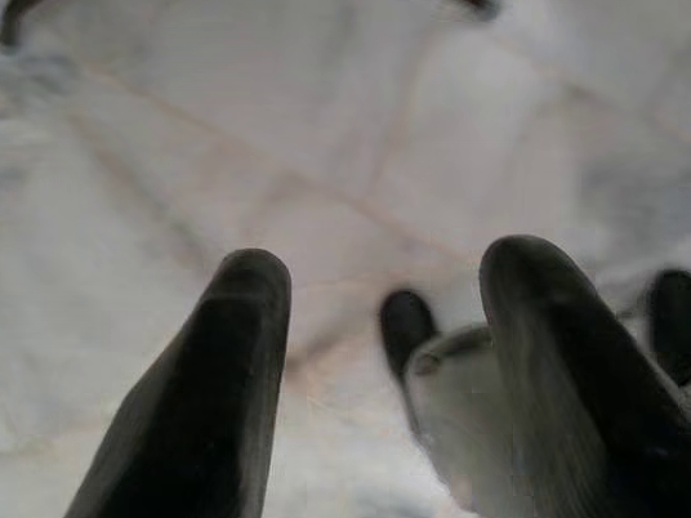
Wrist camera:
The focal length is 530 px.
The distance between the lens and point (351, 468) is 66 centimeters.
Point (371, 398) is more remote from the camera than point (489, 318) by 55 centimeters.
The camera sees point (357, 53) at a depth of 65 centimeters.
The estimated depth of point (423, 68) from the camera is 64 centimeters.
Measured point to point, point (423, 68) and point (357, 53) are 8 centimeters apart.
